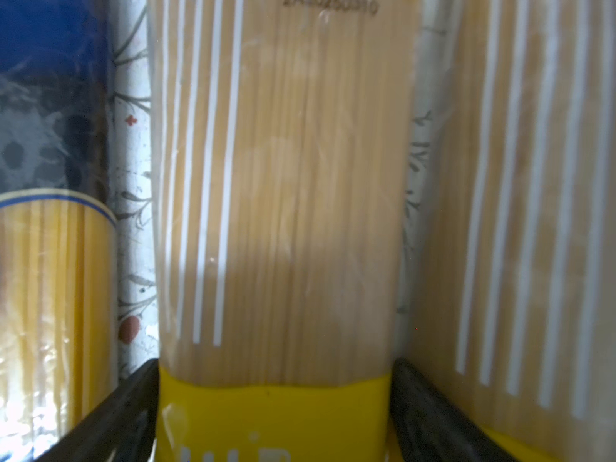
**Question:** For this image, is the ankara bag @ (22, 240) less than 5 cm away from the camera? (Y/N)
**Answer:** N.

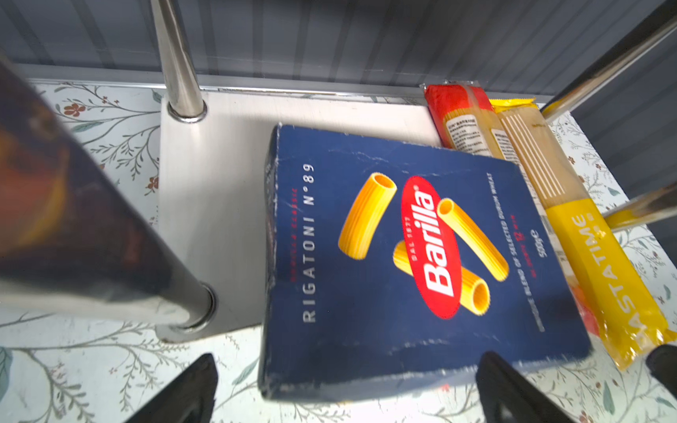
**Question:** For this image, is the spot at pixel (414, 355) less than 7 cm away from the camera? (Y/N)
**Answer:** N.

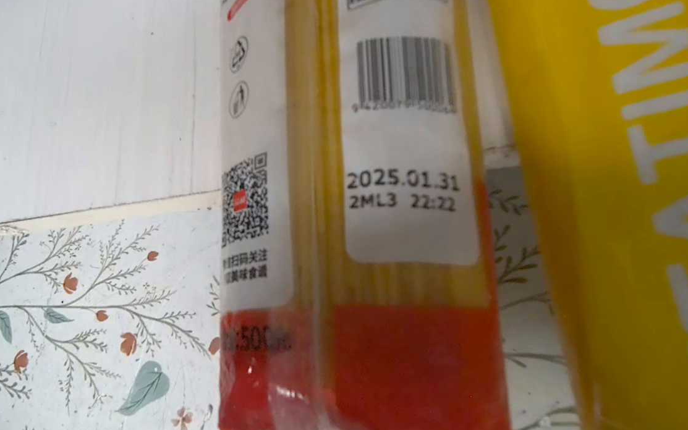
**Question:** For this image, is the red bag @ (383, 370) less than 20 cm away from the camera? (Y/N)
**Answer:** Y.

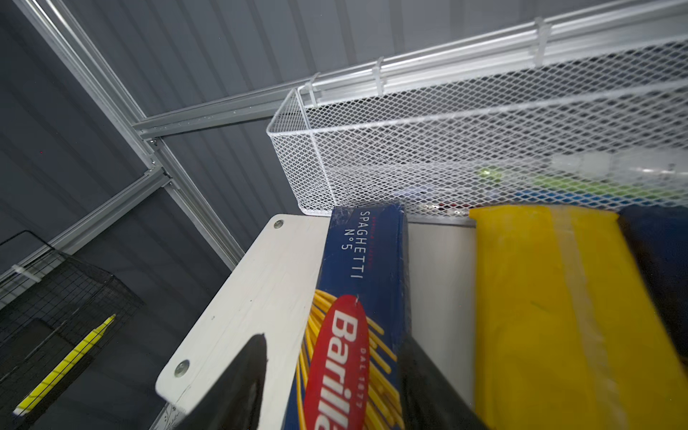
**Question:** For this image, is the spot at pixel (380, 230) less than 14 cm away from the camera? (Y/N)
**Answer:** N.

